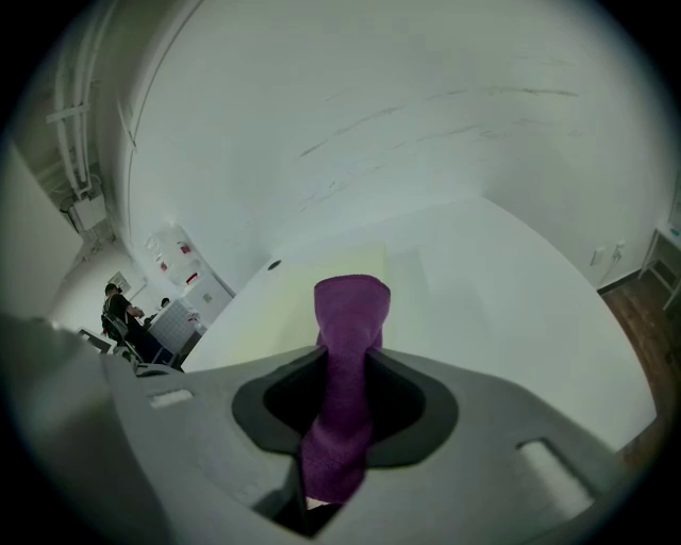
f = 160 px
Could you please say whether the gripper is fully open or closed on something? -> The gripper is closed on something held between its jaws.
What distance separates the point at 259,309 from the cloth @ 348,318, in mm? -> My estimate is 397 millimeters.
Can you tell how far the cloth @ 348,318 is from the camera, in mm? -> I'd say 105 millimeters.
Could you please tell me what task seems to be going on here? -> The gripper seems to be handling a purple cloth over a white table.
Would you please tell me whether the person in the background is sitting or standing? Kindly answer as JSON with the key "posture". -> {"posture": "sitting"}
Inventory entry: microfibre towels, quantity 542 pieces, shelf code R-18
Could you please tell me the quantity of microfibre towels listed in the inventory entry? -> The entry lists 542 pieces of microfibre towels.
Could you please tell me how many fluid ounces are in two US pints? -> 32 US fluid ounces
